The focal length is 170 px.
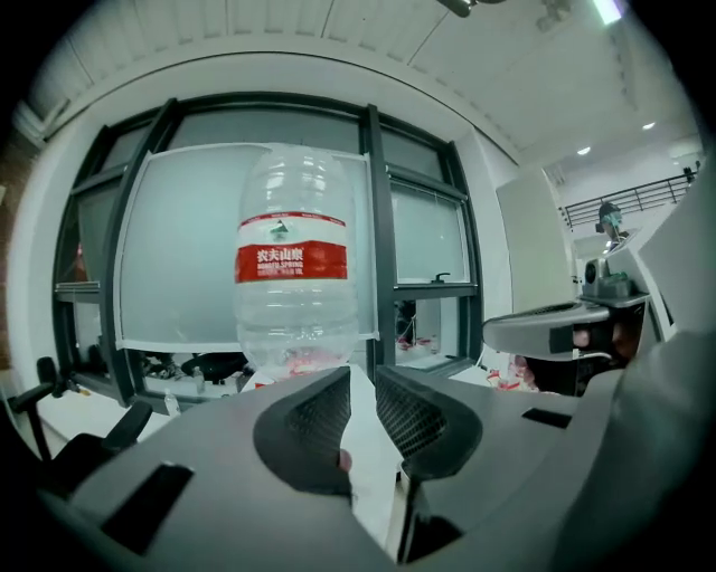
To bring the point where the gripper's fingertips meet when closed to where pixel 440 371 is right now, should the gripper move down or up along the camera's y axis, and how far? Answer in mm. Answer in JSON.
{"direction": "down", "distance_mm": 596}

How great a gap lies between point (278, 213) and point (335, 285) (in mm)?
135

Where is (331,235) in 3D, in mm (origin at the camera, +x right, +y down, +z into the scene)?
(-41, -77, 249)

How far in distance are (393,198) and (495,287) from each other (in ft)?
3.321

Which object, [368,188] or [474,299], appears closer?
[368,188]

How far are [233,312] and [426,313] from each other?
4.676 feet

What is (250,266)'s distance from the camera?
222 millimetres

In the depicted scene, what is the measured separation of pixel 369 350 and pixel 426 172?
1497 mm

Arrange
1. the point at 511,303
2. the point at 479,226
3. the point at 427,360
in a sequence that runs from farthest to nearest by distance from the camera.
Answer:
the point at 427,360
the point at 479,226
the point at 511,303

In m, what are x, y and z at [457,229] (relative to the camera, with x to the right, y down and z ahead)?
(0.825, -0.471, 1.265)

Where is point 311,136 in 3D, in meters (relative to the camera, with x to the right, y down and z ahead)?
(-0.327, -1.039, 0.929)

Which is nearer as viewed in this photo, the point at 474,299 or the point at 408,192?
the point at 408,192

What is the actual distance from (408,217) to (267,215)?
1056mm

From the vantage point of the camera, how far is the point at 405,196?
1.092 meters

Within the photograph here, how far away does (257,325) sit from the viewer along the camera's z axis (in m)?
0.228

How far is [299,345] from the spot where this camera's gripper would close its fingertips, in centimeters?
16.2

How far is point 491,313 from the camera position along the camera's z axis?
1110mm

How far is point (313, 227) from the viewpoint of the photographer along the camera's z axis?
23.2 cm

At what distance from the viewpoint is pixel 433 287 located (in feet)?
3.473

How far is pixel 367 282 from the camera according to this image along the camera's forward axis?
0.972 meters

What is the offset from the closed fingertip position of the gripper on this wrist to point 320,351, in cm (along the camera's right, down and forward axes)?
(-6.8, 5.0, 14.2)

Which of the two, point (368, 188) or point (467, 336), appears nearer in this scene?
point (368, 188)

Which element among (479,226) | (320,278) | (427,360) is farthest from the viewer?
(427,360)

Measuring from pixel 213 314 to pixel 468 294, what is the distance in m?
1.668

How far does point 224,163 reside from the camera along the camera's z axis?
2.261 feet

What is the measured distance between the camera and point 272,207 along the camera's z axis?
221 mm

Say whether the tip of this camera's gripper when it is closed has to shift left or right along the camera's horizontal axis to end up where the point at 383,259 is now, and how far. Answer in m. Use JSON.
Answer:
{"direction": "right", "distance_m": 0.127}
